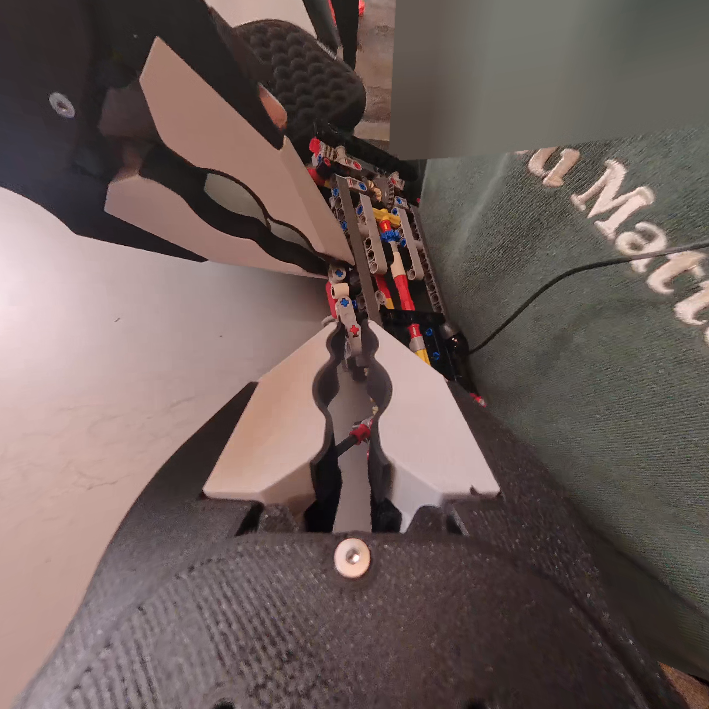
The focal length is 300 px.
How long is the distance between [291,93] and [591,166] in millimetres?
260

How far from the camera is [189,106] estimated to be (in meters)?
0.095

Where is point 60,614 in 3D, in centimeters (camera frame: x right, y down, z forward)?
(-13.6, 12.0, 13.7)

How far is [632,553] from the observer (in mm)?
115

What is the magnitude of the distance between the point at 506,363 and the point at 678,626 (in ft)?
0.375

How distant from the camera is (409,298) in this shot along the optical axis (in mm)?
179

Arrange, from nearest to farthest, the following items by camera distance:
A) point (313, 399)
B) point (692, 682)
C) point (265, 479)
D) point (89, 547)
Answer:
point (265, 479), point (313, 399), point (89, 547), point (692, 682)

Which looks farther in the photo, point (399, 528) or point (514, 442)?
point (399, 528)

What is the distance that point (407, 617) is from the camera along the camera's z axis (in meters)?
0.044

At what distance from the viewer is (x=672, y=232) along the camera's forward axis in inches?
3.39

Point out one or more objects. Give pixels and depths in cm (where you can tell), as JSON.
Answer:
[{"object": "grey lego beam", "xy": [350, 326]}, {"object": "green sweatshirt", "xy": [575, 345], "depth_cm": 11.7}, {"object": "lego model", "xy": [387, 245], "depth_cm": 18.3}]

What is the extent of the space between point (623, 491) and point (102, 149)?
22.5 centimetres

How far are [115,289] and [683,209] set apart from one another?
0.263 m

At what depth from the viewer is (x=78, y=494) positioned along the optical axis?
0.152 metres

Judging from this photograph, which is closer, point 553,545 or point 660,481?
point 553,545

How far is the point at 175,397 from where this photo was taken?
17.8 centimetres

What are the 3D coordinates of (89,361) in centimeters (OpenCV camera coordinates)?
(-15.3, 0.4, 17.1)

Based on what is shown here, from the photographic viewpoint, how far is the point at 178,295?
0.197 m
